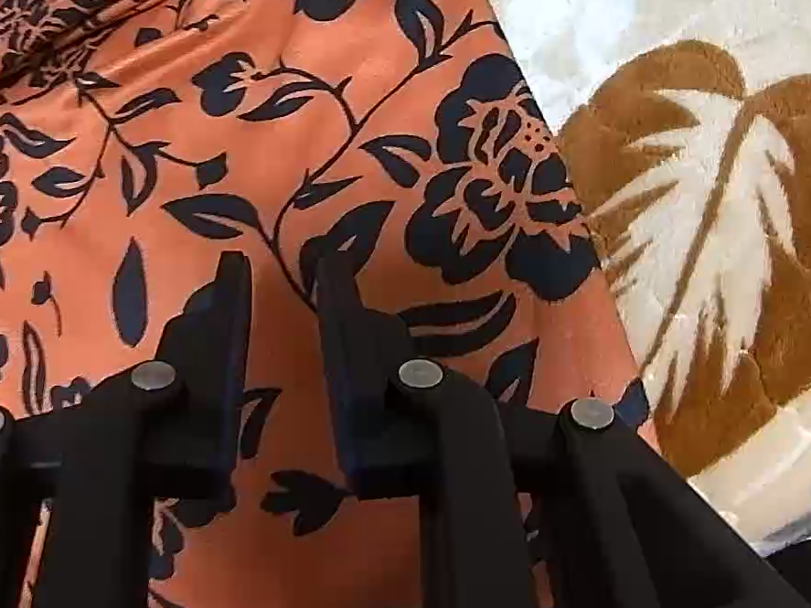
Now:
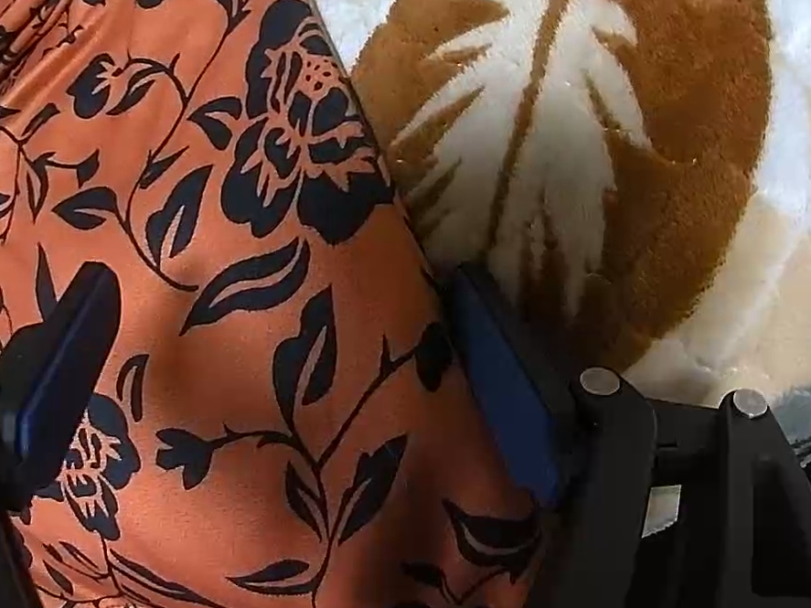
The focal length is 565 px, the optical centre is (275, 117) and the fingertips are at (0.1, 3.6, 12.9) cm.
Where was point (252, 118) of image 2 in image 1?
[448, 163]
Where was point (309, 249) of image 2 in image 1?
[515, 302]
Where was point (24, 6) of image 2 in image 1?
out of view
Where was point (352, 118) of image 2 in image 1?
[569, 185]
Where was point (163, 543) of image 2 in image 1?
[231, 587]
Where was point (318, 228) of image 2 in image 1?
[531, 283]
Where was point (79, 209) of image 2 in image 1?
[201, 214]
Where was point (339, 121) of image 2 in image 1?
[560, 185]
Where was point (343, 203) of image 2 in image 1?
[564, 263]
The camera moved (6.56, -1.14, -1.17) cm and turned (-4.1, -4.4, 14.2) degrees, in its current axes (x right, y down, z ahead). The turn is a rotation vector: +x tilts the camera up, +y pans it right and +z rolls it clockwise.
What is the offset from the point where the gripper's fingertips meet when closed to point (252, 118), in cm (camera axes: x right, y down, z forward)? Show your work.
Same point in image 1: (448, 163)
Lens distortion: small
Without the rotation = (448, 163) rotated by (4.1, 4.4, -14.2) degrees = (497, 73)
Shift in x = 497 − 252 = 245 px
Pixels from centre = 497 − 275 = 222 px
Depth = (focal length × move right − pixels from centre × move ahead) ÷ shift = (565 × 6.56 − 222 × (-1.17)) ÷ 245 = (3706.4 − (-259.74)) ÷ 245 = 3966.14 ÷ 245 = 16.2 cm
Right of the camera = (x − centre x) × depth ÷ focal length = (252 − 275) × 16.2 ÷ 565 = -0.7 cm
Down from the camera = (y − centre y) × depth ÷ focal length = (118 − 117) × 16.2 ÷ 565 = 0.0 cm
From the fingertips = (right, down, depth) − fingertips = (-0.7, 0.0, 16.2) − (0.1, 3.6, 12.9) = (-0.8, -3.6, 3.3) cm
Between the fingers? no
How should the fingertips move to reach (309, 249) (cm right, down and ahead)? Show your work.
Same point in image 1: (515, 302)
Lens distortion: too large to triangulate
Depth by eye ≈ 12.8 cm
Right of the camera = (x − centre x) × depth ÷ focal length = (309 − 275) × 12.8 ÷ 565 = 0.8 cm
Down from the camera = (y − centre y) × depth ÷ focal length = (249 − 117) × 12.8 ÷ 565 = 3.0 cm
From the fingertips = (right, down, depth) − fingertips = (0.8, 3.0, 12.8) − (0.1, 3.6, 12.9) = (0.7, -0.6, -0.1) cm
Between the fingers? yes
